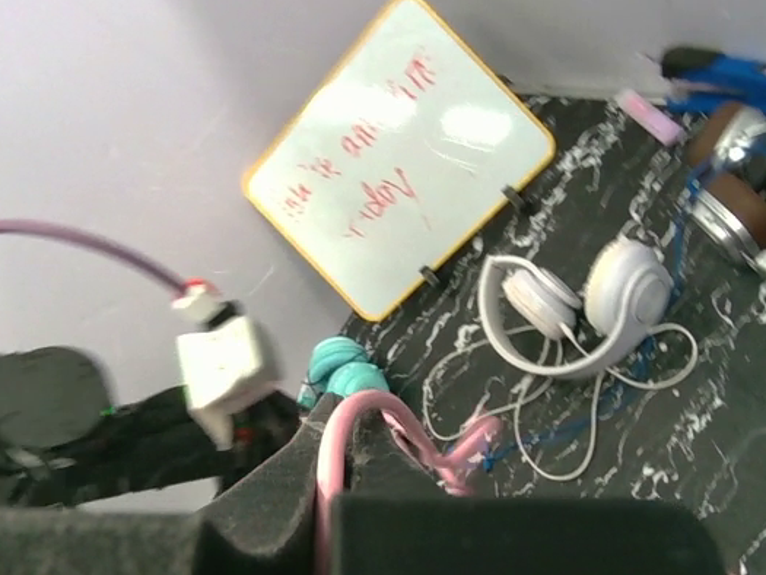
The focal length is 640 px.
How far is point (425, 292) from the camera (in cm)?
89.3
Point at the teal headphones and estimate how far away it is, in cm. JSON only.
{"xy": [340, 374], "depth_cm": 81.9}
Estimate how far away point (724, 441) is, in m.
0.510
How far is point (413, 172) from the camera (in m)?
0.833
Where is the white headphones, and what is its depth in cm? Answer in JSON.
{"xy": [629, 285], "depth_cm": 55.9}
